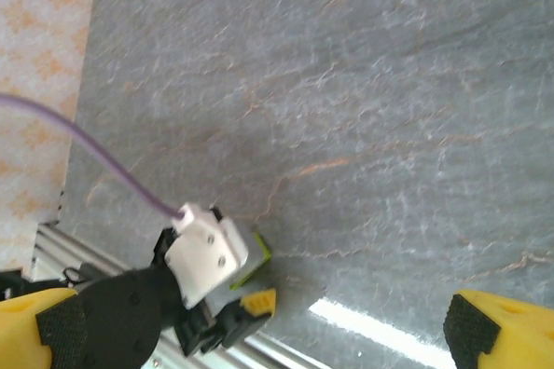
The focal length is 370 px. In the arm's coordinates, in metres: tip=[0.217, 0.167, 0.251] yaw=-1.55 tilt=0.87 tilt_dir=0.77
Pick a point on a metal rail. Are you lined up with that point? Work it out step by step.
Metal rail: pixel (269, 368)
Where the gripper would land if lowered vertically: (460, 248)
Error right in the image ≈ -0.186 m
Error up in the image ≈ -0.132 m
Image right, in the arm's axes = (cos(yaw), sin(yaw)) = (cos(-1.55), sin(-1.55)) = (0.021, -1.000)
Image up, in the arm's axes = (-sin(yaw), cos(yaw)) = (1.000, 0.021)
Move = error right × image right + error up × image up = -0.186 × (0.021, -1.000) + (-0.132) × (1.000, 0.021) = (-0.136, 0.183) m
New position = tip + move = (0.217, 0.167) + (-0.136, 0.183) = (0.081, 0.350) m
Length of the move = √((-0.136)² + 0.183²) = 0.228 m
Lined up (within 0.02 m)? 0.228 ≥ 0.02, so no
